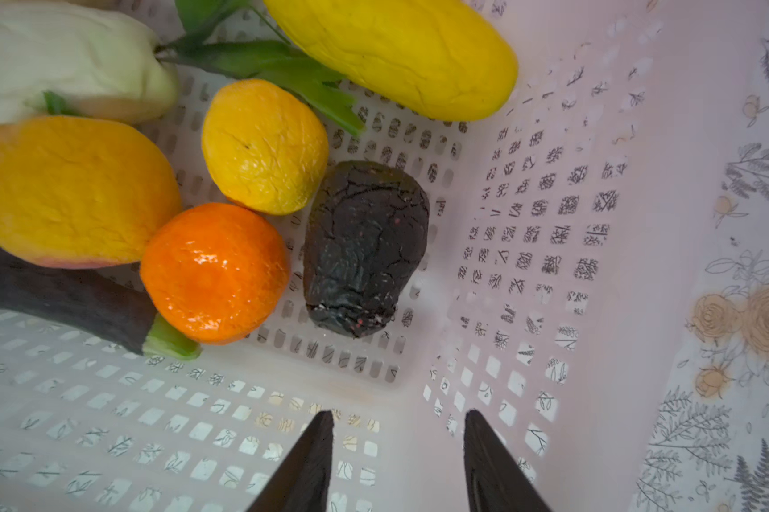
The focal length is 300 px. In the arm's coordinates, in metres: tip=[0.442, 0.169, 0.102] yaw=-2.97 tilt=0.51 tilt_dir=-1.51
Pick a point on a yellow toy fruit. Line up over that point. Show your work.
Yellow toy fruit: at (77, 194)
Going straight down, the gripper lands at: (386, 355)
Error right in the picture ≈ -0.117 m
Error up in the picture ≈ 0.074 m
Picture right, in the arm's axes = (cos(yaw), sin(yaw)) = (cos(-2.97), sin(-2.97)) = (-0.985, -0.171)
Picture up, in the arm's axes = (-sin(yaw), cos(yaw)) = (0.171, -0.985)
Move = error right * picture right + error up * picture up = -0.117 * (-0.985, -0.171) + 0.074 * (0.171, -0.985) = (0.128, -0.053) m
Goal = tip + move = (0.442, 0.169) + (0.128, -0.053) = (0.570, 0.116) m
Length of the move = sqrt(0.128^2 + (-0.053)^2) = 0.139 m
Lined up before moving (within 0.02 m)? 0.139 >= 0.02, so no
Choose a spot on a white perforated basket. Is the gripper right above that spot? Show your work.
White perforated basket: at (556, 247)
Going straight down, the gripper lands at: (386, 355)
Error right in the picture ≈ 0.058 m
Error up in the picture ≈ 0.054 m
Picture right, in the arm's axes = (cos(yaw), sin(yaw)) = (cos(-2.97), sin(-2.97)) = (-0.985, -0.171)
Picture up, in the arm's axes = (-sin(yaw), cos(yaw)) = (0.171, -0.985)
Move = error right * picture right + error up * picture up = 0.058 * (-0.985, -0.171) + 0.054 * (0.171, -0.985) = (-0.048, -0.063) m
Goal = tip + move = (0.442, 0.169) + (-0.048, -0.063) = (0.394, 0.106) m
Length of the move = sqrt((-0.048)^2 + (-0.063)^2) = 0.079 m
Lined up (within 0.02 m)? 0.079 >= 0.02, so no
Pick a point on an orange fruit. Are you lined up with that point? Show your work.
Orange fruit: at (214, 261)
Going straight down, the gripper lands at: (386, 355)
Error right in the picture ≈ -0.073 m
Error up in the picture ≈ 0.050 m
Picture right, in the arm's axes = (cos(yaw), sin(yaw)) = (cos(-2.97), sin(-2.97)) = (-0.985, -0.171)
Picture up, in the arm's axes = (-sin(yaw), cos(yaw)) = (0.171, -0.985)
Move = error right * picture right + error up * picture up = -0.073 * (-0.985, -0.171) + 0.050 * (0.171, -0.985) = (0.080, -0.037) m
Goal = tip + move = (0.442, 0.169) + (0.080, -0.037) = (0.522, 0.132) m
Length of the move = sqrt(0.080^2 + (-0.037)^2) = 0.088 m
Lined up (within 0.02 m)? 0.088 >= 0.02, so no
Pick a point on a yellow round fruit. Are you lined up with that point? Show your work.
Yellow round fruit: at (265, 141)
Going straight down, the gripper lands at: (386, 355)
Error right in the picture ≈ -0.052 m
Error up in the picture ≈ 0.098 m
Picture right, in the arm's axes = (cos(yaw), sin(yaw)) = (cos(-2.97), sin(-2.97)) = (-0.985, -0.171)
Picture up, in the arm's axes = (-sin(yaw), cos(yaw)) = (0.171, -0.985)
Move = error right * picture right + error up * picture up = -0.052 * (-0.985, -0.171) + 0.098 * (0.171, -0.985) = (0.068, -0.088) m
Goal = tip + move = (0.442, 0.169) + (0.068, -0.088) = (0.510, 0.081) m
Length of the move = sqrt(0.068^2 + (-0.088)^2) = 0.111 m
Lined up (within 0.02 m)? 0.111 >= 0.02, so no
